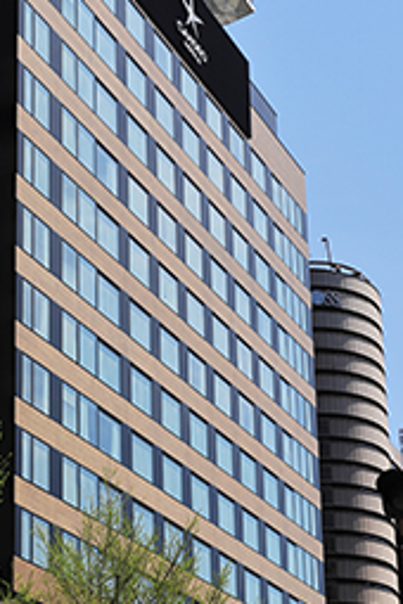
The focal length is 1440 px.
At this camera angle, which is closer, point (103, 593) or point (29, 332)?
point (103, 593)

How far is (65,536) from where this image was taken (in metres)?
52.7

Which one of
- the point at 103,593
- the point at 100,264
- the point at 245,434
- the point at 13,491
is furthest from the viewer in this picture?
the point at 245,434

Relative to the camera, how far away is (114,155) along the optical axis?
6387cm

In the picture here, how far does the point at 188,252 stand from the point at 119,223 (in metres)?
8.51

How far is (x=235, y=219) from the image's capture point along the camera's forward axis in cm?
7874

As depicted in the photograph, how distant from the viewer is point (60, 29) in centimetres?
6045

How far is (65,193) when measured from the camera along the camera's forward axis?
5818cm

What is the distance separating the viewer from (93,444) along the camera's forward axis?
184ft

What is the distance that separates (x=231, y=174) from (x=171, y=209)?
33.7ft

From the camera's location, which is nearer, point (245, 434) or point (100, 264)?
point (100, 264)

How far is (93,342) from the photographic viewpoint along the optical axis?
191 ft

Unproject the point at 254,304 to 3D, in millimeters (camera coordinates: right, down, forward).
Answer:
(2940, 150, 79997)

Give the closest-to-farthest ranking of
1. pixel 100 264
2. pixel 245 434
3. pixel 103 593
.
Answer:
1. pixel 103 593
2. pixel 100 264
3. pixel 245 434

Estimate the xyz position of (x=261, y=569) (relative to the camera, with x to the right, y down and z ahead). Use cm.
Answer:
(310, 1366, 7289)

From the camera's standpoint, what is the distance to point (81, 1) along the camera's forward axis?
63.0m

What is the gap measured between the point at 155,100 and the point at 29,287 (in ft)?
62.6

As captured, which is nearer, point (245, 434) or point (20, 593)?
point (20, 593)

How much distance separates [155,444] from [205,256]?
45.4 feet

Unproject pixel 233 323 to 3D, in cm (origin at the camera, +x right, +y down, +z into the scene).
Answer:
(167, 113, 7572)

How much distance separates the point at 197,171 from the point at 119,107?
9.67 meters

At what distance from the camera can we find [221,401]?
72106 mm

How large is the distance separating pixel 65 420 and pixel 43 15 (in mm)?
16866
